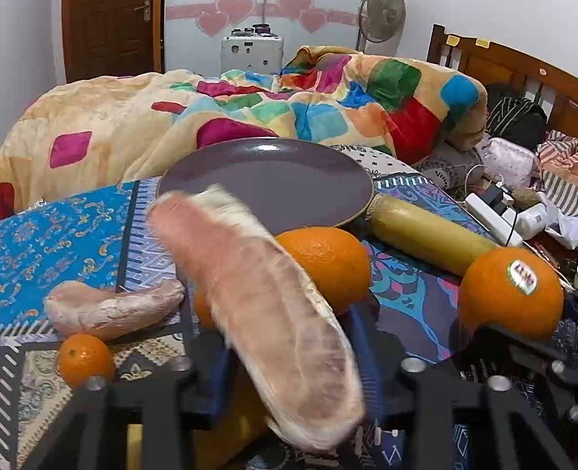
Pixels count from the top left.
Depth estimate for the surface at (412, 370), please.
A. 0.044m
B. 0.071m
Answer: B
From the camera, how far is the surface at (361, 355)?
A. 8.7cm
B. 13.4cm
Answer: A
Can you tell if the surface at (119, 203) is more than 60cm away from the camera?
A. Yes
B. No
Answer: B
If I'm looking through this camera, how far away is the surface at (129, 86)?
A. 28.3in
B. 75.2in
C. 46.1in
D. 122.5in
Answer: A
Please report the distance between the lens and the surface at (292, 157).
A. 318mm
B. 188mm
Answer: A
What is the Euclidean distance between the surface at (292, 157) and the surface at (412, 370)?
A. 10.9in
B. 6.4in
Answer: A
